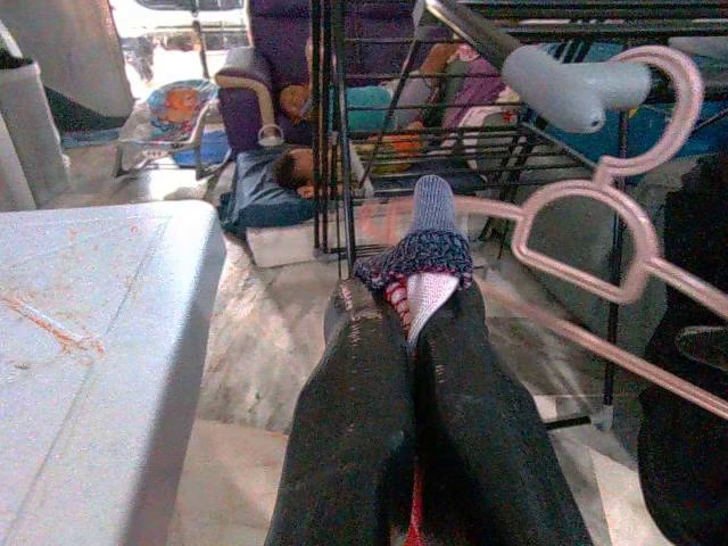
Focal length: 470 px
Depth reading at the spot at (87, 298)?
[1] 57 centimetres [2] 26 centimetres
2
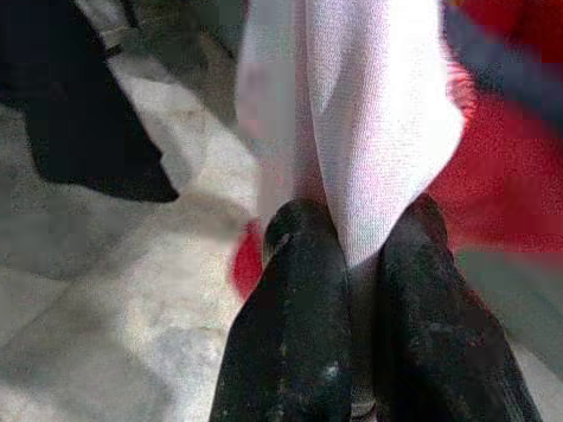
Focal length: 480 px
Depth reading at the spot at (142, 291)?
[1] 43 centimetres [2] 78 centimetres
2
